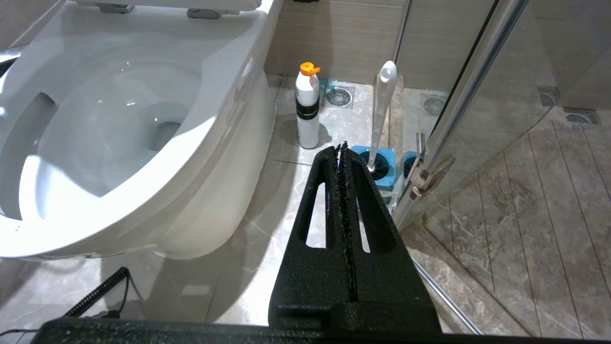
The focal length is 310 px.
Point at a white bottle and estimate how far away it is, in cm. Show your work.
Pixel: (307, 107)
Endpoints: (295, 105), (319, 105)
Size in pixels = 319 - 295 = 24 px
Actual size ~ 5.5 cm
Depth = focal length * actual size / size in pixels = 310 * 5.5 / 24 = 71.0 cm
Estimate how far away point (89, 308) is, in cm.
65.6
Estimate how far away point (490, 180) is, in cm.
73.8
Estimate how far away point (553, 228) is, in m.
0.665
